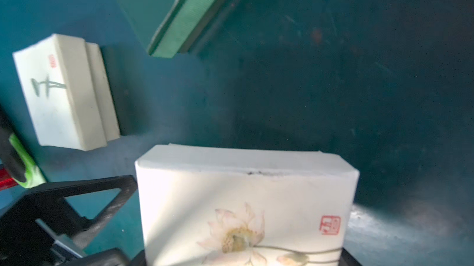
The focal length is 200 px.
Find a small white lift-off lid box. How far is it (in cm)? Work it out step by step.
Pixel: (235, 207)
Edge pixels: (144, 240), (343, 240)
Apparent size = 343 - 144 = 199 px
Physical size ≈ 8.3 cm
Depth = focal length × physical size / apparent size = 200 × 8.3 / 199 = 8.3 cm
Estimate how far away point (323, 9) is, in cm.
9.7
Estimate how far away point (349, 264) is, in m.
0.09
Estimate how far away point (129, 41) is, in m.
0.16
